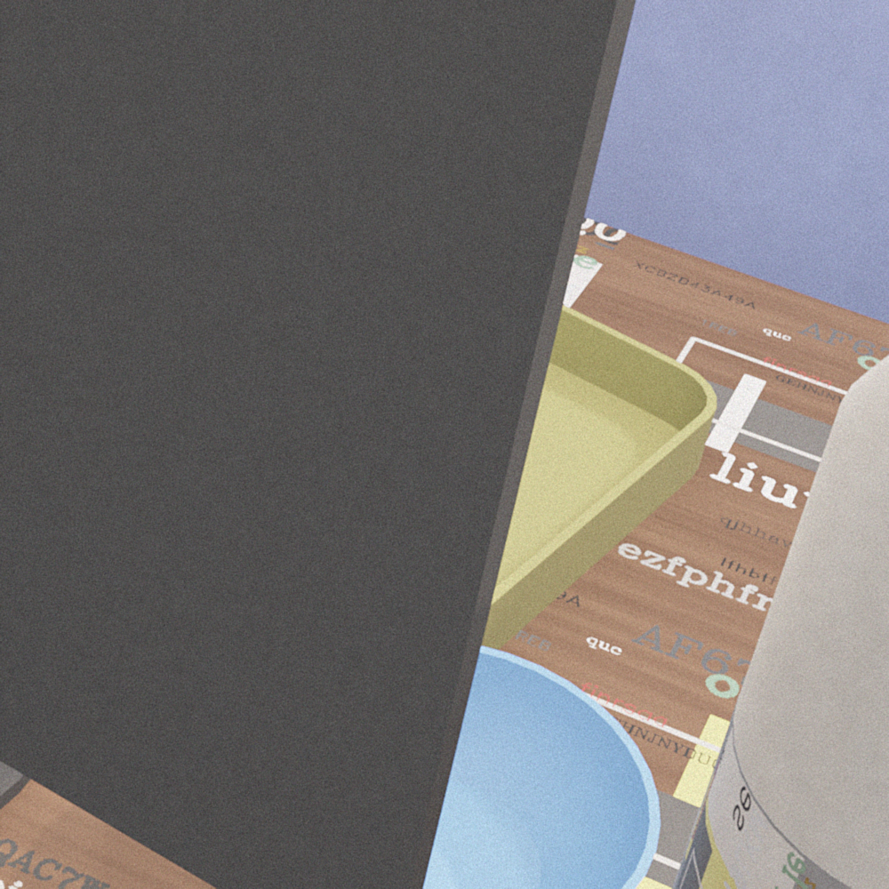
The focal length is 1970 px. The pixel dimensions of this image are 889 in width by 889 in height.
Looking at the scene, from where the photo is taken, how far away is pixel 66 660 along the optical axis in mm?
428

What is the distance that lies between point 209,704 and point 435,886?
0.178 m

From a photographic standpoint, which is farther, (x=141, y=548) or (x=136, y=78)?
(x=141, y=548)

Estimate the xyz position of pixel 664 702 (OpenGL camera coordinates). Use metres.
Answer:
(0.073, -0.086, -0.653)

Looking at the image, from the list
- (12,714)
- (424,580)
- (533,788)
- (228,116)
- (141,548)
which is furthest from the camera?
(533,788)

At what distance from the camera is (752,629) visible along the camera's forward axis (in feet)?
2.271

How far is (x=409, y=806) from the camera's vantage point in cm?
39.4

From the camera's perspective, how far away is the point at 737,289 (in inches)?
34.97

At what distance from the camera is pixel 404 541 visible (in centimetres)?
36.3

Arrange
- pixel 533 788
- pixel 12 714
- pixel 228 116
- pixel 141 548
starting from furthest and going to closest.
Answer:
pixel 533 788, pixel 12 714, pixel 141 548, pixel 228 116

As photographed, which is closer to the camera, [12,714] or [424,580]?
[424,580]

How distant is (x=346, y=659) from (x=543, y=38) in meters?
0.137

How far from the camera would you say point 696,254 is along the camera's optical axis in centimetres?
115.3

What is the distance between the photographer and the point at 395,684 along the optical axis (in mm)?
380

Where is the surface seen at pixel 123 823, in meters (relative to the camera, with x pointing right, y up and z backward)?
(-0.072, -0.086, -0.444)

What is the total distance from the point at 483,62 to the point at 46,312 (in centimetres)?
11.7

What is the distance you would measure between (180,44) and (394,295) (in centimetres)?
5.6

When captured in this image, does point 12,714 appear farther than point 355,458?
Yes

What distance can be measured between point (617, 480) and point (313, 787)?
0.358 metres

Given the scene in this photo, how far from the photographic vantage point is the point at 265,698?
40.1 centimetres

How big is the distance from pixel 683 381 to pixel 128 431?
1.364 ft

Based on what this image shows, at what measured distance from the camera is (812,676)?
14.84 inches

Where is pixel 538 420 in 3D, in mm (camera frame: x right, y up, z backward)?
(37, 10, -771)
